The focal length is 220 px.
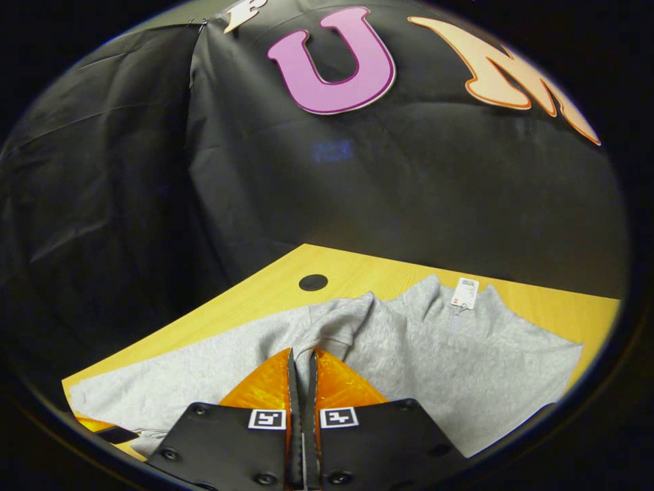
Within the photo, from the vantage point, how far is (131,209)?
0.500 m

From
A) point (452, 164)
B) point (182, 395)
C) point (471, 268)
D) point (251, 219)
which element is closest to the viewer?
point (182, 395)

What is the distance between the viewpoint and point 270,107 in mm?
399

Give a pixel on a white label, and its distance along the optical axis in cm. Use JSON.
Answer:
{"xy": [465, 294], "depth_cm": 29.4}

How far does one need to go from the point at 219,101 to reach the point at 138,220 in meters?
0.514

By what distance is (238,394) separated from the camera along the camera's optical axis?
2.86 inches

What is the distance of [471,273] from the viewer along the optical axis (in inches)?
14.24

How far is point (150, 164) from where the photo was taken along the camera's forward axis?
50.6cm

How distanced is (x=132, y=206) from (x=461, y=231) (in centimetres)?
90.8

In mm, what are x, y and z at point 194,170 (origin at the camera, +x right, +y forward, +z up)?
(-466, 638, 314)

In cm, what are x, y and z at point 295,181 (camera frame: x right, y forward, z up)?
(-7.1, 48.4, 16.8)

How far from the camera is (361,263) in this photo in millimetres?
453

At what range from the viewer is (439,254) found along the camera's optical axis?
0.388 m

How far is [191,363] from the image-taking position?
20.4 cm

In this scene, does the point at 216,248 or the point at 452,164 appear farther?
the point at 216,248

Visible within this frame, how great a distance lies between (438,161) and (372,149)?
0.119 metres

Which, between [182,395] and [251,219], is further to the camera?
[251,219]

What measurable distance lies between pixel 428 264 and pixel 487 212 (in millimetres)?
173
